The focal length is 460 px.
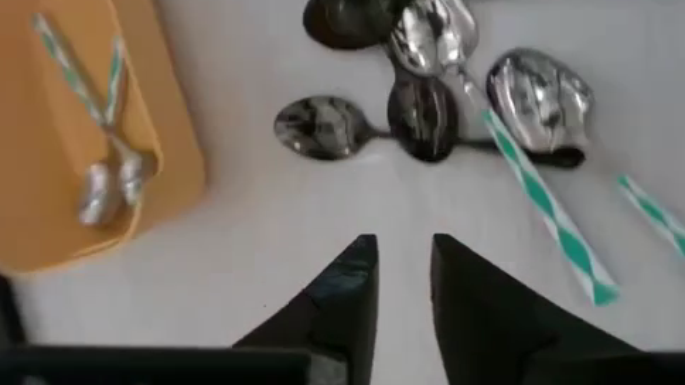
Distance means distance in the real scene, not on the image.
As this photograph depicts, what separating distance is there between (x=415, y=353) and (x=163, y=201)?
179 mm

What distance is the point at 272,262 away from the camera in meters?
0.318

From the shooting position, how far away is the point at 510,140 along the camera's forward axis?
0.233 meters

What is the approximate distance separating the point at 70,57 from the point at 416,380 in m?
0.331

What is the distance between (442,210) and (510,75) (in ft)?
0.273

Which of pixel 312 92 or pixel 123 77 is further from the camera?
pixel 123 77

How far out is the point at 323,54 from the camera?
10.87 inches

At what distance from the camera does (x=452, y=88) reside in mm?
240

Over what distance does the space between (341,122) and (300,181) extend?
0.053m

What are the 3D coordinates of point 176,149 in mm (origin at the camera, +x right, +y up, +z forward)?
(-102, 27, 284)

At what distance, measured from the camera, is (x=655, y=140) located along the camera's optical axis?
0.216 meters

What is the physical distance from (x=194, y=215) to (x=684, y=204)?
299mm

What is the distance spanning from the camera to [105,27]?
327mm

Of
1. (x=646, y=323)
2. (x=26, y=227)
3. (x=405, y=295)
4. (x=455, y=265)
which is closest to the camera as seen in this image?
(x=455, y=265)

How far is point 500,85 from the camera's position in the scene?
0.233m

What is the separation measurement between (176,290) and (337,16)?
23.6cm

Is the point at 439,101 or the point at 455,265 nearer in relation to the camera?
the point at 455,265

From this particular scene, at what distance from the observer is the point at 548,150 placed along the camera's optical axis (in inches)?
9.03

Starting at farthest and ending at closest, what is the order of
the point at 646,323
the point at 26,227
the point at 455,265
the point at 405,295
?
1. the point at 26,227
2. the point at 405,295
3. the point at 646,323
4. the point at 455,265

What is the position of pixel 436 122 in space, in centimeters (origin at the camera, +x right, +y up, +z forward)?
(4.9, 3.7, 23.8)

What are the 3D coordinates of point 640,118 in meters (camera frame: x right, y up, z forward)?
(0.146, 0.036, 0.217)

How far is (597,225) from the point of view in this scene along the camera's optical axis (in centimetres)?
23.3

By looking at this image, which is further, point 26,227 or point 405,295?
point 26,227
